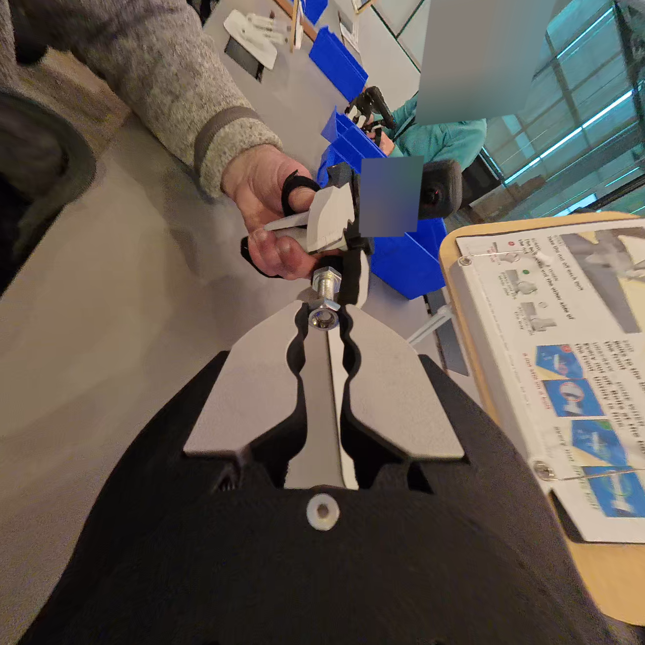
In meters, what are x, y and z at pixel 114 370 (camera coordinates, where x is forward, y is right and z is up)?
(0.203, -0.156, -0.036)

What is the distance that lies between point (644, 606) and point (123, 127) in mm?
577

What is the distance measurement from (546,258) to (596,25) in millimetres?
6221

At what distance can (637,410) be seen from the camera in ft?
0.68

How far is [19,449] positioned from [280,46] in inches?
58.28

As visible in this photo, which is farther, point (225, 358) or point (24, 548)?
point (24, 548)

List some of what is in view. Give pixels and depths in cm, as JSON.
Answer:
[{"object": "instruction board", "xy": [558, 349], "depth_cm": 23.9}, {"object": "nut", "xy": [324, 314], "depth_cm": 14.1}, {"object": "bolt", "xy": [326, 288], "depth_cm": 15.1}]

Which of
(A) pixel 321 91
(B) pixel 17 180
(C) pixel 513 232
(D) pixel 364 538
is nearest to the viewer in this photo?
(D) pixel 364 538

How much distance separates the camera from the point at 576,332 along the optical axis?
24.5 cm

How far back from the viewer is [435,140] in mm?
1087

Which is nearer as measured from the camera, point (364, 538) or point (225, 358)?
point (364, 538)

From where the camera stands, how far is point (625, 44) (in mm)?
3606

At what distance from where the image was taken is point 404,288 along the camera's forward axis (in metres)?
0.54

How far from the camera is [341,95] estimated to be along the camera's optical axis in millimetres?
1309

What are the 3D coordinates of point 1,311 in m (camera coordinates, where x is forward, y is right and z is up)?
(0.178, -0.211, 0.007)

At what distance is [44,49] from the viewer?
12.04 inches

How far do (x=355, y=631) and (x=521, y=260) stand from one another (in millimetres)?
350

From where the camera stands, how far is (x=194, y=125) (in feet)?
0.94
